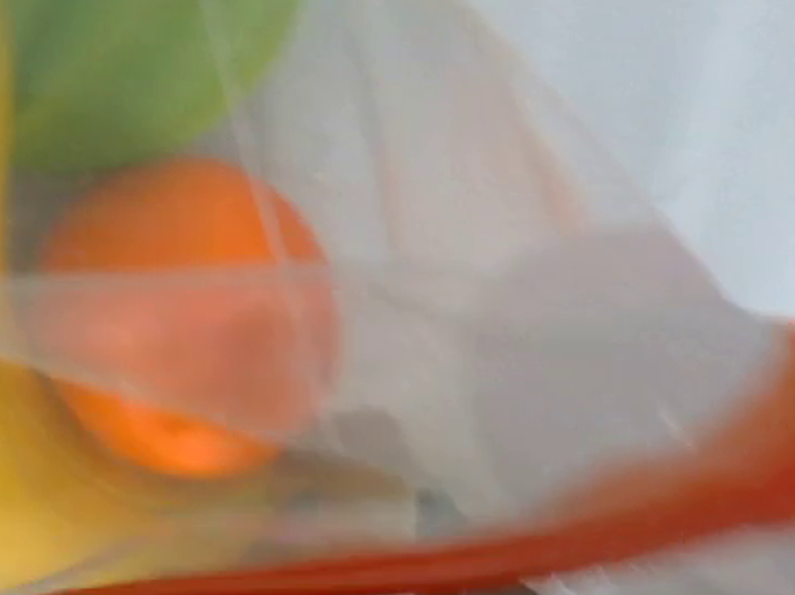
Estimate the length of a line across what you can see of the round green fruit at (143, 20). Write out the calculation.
True size ≈ 8.2 cm
Endpoints: (9, 20), (295, 20)
Size in the image = 295 - 9 = 286 px
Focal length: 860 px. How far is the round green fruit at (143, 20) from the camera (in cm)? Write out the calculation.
Distance = focal length × true size / size in the image = 860 × 8.2 / 286 = 24.7 cm
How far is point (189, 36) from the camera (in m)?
0.24
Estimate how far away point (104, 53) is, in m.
0.23
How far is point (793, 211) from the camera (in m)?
0.46
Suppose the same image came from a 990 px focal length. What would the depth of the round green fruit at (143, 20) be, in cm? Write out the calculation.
Distance = focal length × true size / size in the image = 990 × 8.2 / 286 = 28.4 cm
